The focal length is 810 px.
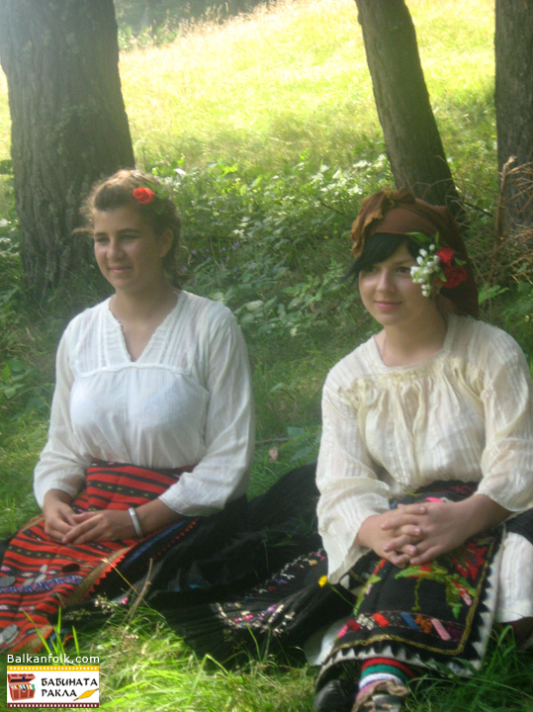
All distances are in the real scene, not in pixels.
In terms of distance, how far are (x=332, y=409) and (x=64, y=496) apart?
1141 millimetres

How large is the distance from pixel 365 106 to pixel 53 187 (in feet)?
15.0

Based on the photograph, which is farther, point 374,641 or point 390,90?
point 390,90

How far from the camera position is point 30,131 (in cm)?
556

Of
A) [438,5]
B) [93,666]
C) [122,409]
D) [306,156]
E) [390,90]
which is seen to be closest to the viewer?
[93,666]

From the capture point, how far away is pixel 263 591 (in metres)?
2.83

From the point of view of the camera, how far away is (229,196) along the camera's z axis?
6.90m

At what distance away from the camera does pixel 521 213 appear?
4.76 metres

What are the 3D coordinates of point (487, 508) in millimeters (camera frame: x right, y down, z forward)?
(640, 443, 2348)

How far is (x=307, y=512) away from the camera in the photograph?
3.29m

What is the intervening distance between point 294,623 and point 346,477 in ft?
1.61

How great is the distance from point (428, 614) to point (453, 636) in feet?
0.27

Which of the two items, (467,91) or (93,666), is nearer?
(93,666)

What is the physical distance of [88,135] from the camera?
18.0 ft

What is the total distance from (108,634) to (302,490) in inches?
41.3

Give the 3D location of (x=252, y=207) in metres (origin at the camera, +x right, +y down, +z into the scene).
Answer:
(-0.12, -1.25, 6.79)

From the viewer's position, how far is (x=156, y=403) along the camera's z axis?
296 centimetres

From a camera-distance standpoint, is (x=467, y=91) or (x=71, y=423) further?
(x=467, y=91)

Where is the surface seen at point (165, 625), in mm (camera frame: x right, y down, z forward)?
(-345, 921, 2764)

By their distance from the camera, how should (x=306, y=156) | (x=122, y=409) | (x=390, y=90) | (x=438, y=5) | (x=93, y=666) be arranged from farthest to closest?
(x=438, y=5), (x=306, y=156), (x=390, y=90), (x=122, y=409), (x=93, y=666)

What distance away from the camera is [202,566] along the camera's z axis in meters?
2.88

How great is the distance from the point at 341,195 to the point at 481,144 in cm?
155

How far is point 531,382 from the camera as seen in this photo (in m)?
2.53
